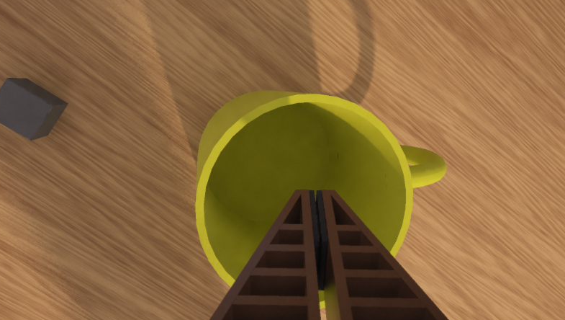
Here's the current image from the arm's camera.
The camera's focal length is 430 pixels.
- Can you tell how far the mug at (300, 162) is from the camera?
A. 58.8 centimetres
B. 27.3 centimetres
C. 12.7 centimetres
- B.
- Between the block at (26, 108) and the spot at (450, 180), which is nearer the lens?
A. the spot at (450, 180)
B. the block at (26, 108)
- B.
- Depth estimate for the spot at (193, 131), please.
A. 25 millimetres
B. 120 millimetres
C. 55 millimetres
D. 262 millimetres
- D.
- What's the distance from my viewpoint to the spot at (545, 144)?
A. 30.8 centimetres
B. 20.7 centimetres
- A.
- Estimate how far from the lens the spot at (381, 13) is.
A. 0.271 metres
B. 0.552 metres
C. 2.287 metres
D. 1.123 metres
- A.
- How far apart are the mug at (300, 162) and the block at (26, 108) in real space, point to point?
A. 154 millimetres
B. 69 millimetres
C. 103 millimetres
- A.
